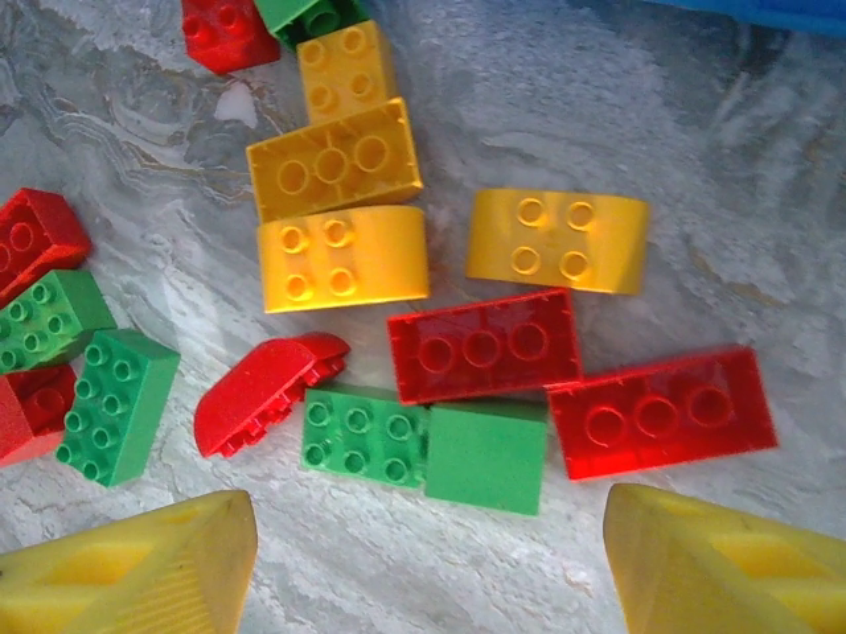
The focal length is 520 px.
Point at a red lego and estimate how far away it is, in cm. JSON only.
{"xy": [689, 408], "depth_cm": 16.2}
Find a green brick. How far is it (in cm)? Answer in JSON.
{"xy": [124, 383], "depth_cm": 22.0}
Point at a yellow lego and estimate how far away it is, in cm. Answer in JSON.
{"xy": [550, 238], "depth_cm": 17.2}
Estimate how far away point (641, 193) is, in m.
0.18
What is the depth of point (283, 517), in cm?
22.5
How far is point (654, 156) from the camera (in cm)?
18.1
